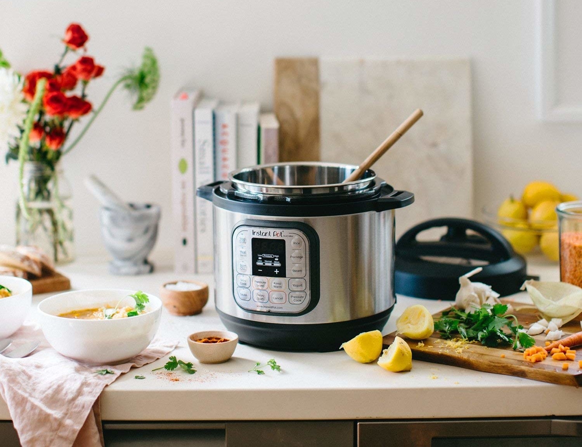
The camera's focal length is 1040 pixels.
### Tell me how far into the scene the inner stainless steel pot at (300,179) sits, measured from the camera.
1.65 metres

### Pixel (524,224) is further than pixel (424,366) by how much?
0.51 metres

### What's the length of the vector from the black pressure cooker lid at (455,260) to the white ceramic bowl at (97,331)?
0.71 metres

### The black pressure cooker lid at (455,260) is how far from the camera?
1.85 metres

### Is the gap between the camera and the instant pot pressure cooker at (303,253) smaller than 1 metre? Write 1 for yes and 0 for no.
0

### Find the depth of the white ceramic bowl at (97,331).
1.41 metres

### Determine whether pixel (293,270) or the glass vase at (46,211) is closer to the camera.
pixel (293,270)

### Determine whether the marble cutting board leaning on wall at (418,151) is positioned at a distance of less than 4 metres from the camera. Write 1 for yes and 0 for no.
1

